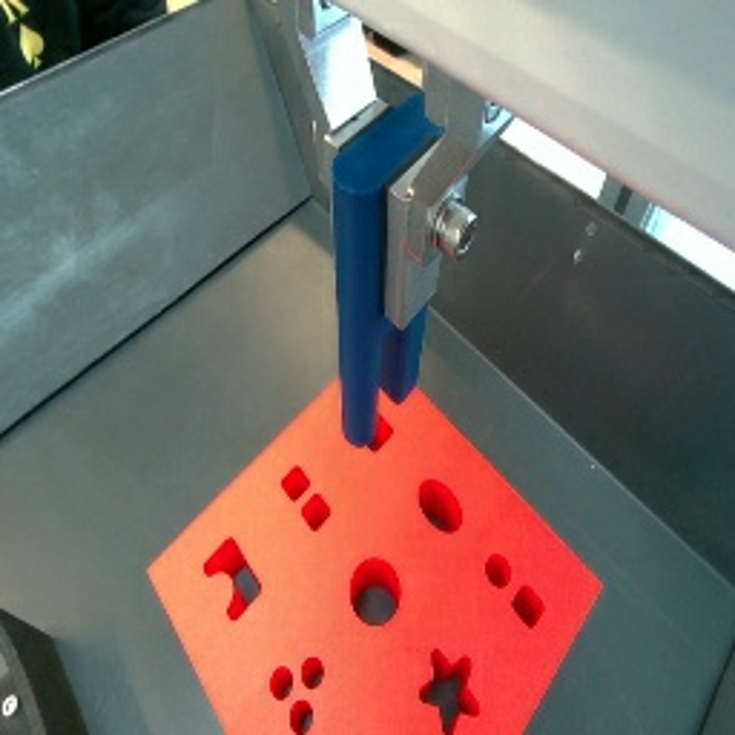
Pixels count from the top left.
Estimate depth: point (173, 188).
about 477 millimetres
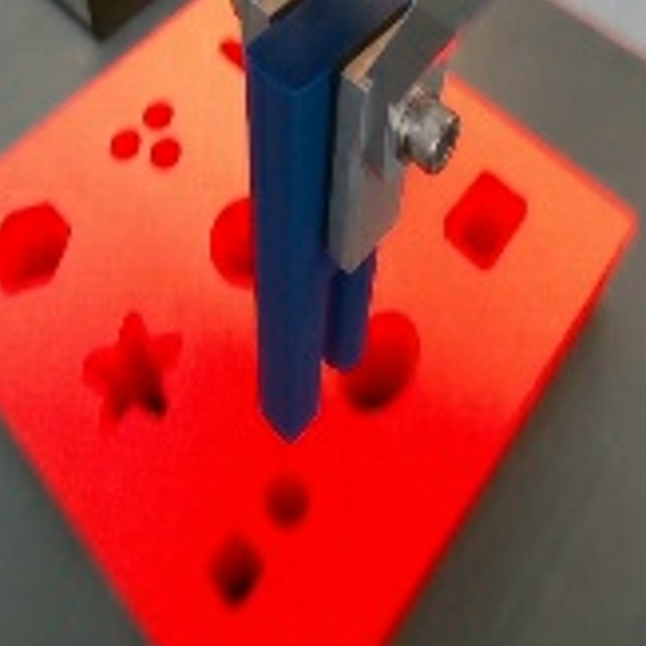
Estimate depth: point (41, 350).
about 237 millimetres
